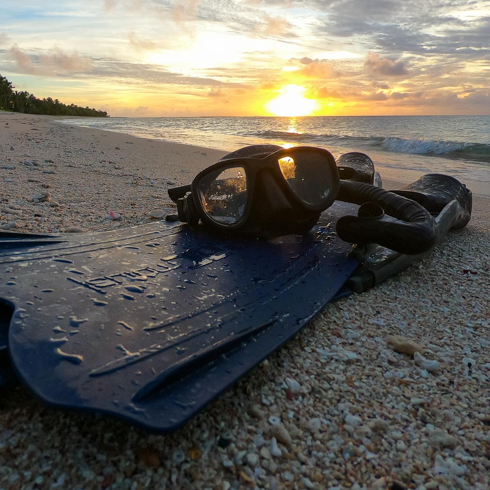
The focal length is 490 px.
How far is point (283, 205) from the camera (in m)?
0.491
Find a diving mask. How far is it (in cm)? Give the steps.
Pixel: (262, 192)
Endpoints: (178, 205), (338, 178)
Apparent span = sqrt((338 - 178)^2 + (205 - 178)^2) = 162 px
True span: about 16.7 cm
Depth = focal length * true span / apparent span = 490 * 16.7 / 162 = 50.5 cm
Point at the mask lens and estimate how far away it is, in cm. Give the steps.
Pixel: (224, 195)
Endpoints: (220, 223), (230, 167)
Apparent span = sqrt((230 - 220)^2 + (223 - 167)^2) = 57 px
True span: about 5.9 cm
Depth = focal length * true span / apparent span = 490 * 5.9 / 57 = 50.7 cm
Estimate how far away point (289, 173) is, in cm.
49.9
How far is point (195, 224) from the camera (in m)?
0.526
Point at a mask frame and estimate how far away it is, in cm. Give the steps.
Pixel: (253, 188)
Endpoints: (178, 207), (336, 170)
Apparent span = sqrt((336 - 178)^2 + (207 - 170)^2) = 162 px
True span: about 16.3 cm
Depth = focal length * true span / apparent span = 490 * 16.3 / 162 = 49.3 cm
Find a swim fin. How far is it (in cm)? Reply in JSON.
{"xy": [117, 305], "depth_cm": 34.3}
